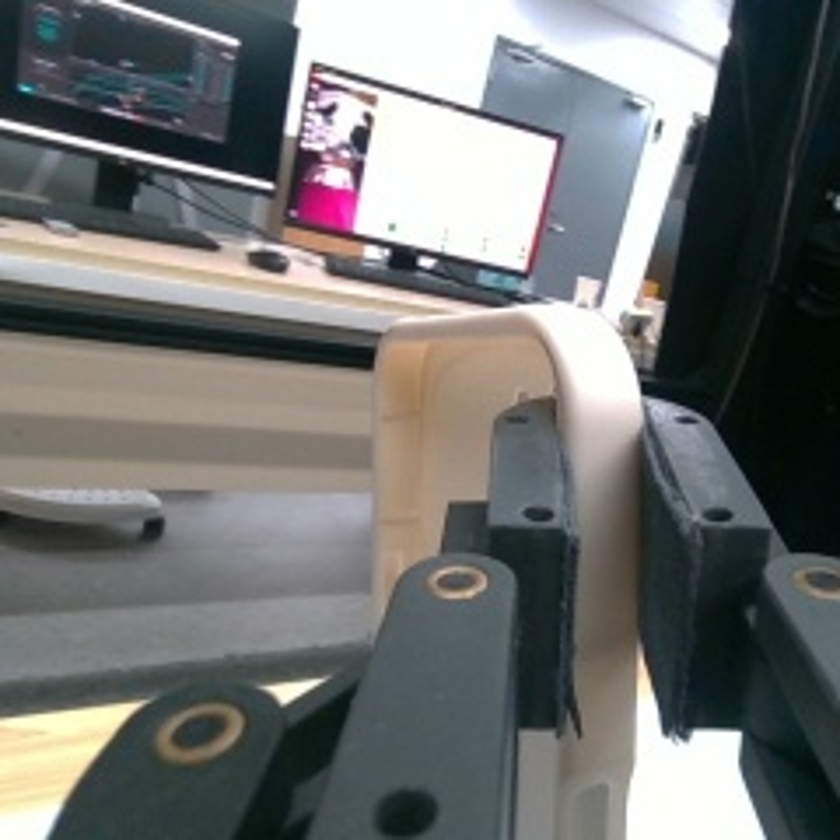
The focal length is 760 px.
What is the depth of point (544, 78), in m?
4.769
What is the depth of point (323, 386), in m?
1.481
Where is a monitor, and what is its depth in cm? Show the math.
Location: (421, 176)
Edges: (294, 147), (543, 218)
Size in the image = √((543 − 294)² + (218 − 147)²) = 259 px
Physical size ≈ 62.0 cm
Distance = focal length × physical size / size in the image = 760 × 62.0 / 259 = 181.9 cm
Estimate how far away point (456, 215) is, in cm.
184.5
